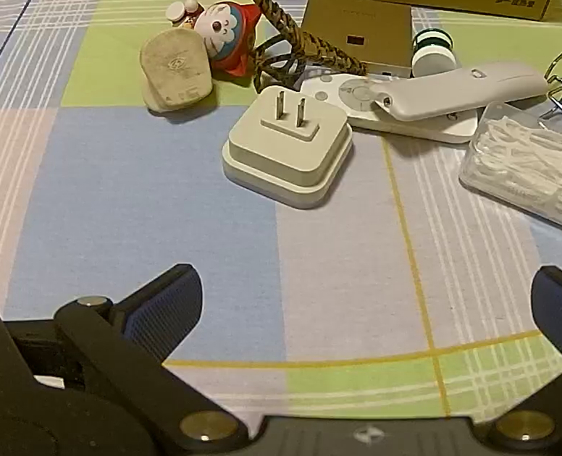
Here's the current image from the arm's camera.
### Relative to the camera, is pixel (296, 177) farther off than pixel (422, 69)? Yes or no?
No.

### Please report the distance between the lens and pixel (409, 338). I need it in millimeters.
260 mm.

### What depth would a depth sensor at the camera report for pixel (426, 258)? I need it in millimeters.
286 mm.

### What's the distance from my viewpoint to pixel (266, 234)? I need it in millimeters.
295 mm.

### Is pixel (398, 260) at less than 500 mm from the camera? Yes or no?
Yes.

